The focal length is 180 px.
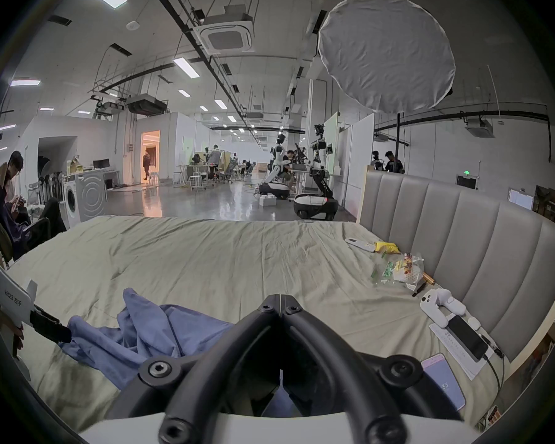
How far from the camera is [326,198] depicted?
8.786 feet

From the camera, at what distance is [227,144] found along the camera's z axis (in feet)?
21.148

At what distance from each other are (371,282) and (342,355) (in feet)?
1.725

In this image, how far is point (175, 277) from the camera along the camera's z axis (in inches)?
17.97

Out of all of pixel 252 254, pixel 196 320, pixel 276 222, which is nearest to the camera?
pixel 196 320

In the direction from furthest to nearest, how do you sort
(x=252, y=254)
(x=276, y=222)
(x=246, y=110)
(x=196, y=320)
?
(x=246, y=110) → (x=276, y=222) → (x=252, y=254) → (x=196, y=320)

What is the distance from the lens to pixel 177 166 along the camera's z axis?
19.451ft

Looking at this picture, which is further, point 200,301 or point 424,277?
point 424,277

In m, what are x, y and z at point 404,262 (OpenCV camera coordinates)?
(0.435, 0.141, 0.491)

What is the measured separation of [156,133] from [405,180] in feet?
26.195

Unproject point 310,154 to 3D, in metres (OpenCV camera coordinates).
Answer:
(0.520, -1.053, 2.593)

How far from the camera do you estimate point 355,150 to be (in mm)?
2804

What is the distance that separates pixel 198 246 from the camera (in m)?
0.659

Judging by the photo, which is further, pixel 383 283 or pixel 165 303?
pixel 383 283

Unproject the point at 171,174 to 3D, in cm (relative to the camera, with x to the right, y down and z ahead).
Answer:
(-412.7, -186.6, 592.5)

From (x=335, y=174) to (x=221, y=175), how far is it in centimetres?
431.8

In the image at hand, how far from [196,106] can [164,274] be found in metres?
8.172

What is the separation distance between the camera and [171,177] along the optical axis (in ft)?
19.553

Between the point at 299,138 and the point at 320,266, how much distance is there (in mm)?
6852

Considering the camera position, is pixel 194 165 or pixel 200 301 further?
pixel 194 165

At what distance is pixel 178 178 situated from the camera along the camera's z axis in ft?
19.657

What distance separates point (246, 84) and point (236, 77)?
520 mm

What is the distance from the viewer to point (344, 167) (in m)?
3.365
